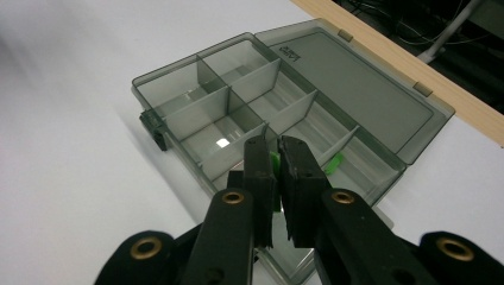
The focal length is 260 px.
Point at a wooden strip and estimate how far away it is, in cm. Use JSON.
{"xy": [480, 115], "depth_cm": 34.1}
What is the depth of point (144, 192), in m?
0.206
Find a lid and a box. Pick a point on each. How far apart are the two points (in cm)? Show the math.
Lid: at (394, 109), depth ≈ 28.0 cm
Box: at (288, 81), depth ≈ 26.4 cm
Difference across the image ≈ 12.0 cm
Depth difference = 28.0 − 26.4 = 1.6 cm
Distance = √(difference across the image² + depth difference²) = √(12.0² + 1.6²) = 12.1 cm
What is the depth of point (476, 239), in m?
0.219
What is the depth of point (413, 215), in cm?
22.4
